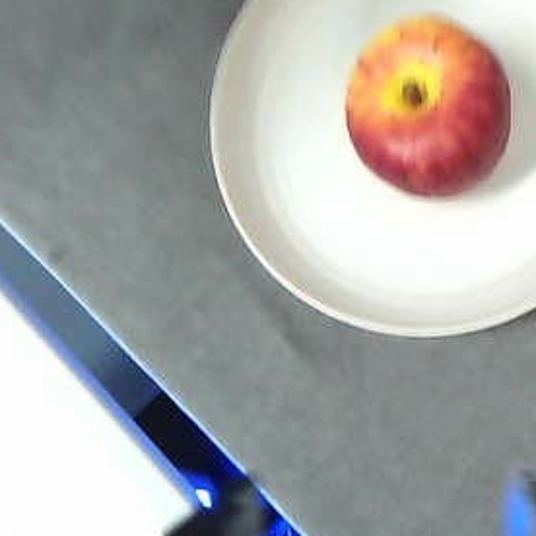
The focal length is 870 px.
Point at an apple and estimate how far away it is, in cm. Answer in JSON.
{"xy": [430, 90], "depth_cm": 35.5}
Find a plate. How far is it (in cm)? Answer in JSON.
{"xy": [395, 261], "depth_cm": 40.6}
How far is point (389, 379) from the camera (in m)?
0.405
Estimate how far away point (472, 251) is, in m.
0.402
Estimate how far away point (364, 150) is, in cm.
36.7
